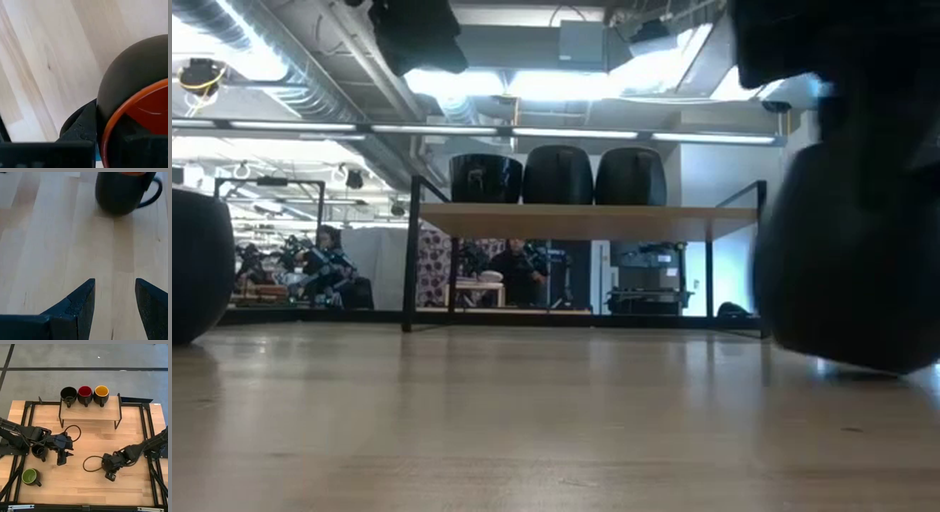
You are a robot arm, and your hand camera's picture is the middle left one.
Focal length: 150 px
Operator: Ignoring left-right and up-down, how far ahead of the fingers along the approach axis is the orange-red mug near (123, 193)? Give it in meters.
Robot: roughly 0.216m
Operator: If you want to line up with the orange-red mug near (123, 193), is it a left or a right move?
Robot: right
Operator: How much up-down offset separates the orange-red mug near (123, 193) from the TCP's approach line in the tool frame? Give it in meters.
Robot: up: 0.073m
